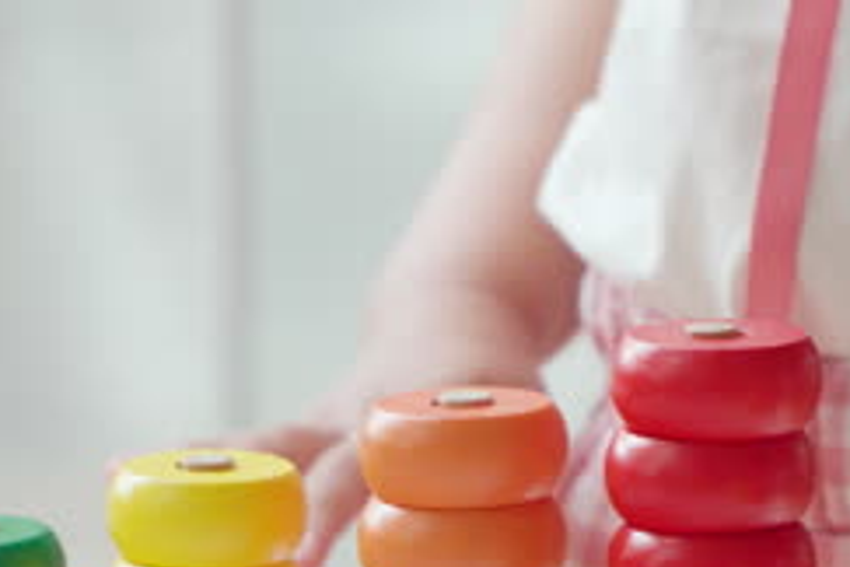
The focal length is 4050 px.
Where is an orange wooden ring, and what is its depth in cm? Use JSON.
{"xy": [463, 449], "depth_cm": 78.0}
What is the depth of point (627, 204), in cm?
97.8
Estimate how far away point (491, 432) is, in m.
0.78
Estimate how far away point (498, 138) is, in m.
1.10
